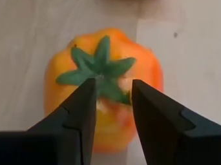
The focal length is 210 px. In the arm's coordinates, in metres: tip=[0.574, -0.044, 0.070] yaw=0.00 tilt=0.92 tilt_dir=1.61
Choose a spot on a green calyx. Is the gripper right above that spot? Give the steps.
Green calyx: pixel (97, 67)
Going straight down, the gripper lands at: (116, 90)
Offset right in the picture ≈ -0.010 m
Offset up in the picture ≈ 0.014 m
Picture right, in the arm's axes = (cos(yaw), sin(yaw)) = (cos(0.00), sin(0.00)) = (1.000, 0.000)
Picture up, in the arm's axes = (-sin(yaw), cos(yaw)) = (0.000, 1.000)
Move = offset right × picture right + offset up × picture up = -0.010 × (1.000, 0.000) + 0.014 × (0.000, 1.000) = (-0.010, 0.014) m
Goal = tip + move = (0.574, -0.044) + (-0.010, 0.014) = (0.564, -0.030) m
Length of the move = √((-0.010)² + 0.014²) = 0.017 m
Lined up (within 0.02 m)? 0.017 < 0.02, so yes
